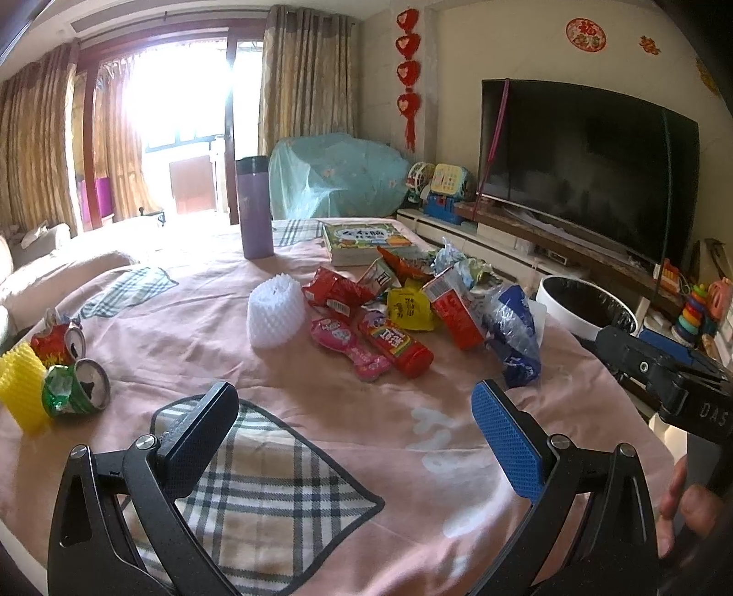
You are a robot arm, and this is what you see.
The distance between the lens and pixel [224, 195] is 319.1 cm.
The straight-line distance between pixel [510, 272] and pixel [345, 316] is 115.9 cm.
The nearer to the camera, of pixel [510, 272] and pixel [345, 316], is pixel [345, 316].
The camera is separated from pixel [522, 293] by 27.0 cm.
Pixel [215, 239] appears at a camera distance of 63.5 cm.
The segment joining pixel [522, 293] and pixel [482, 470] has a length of 19.2 cm.
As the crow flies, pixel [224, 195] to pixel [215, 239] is 310.7 cm.
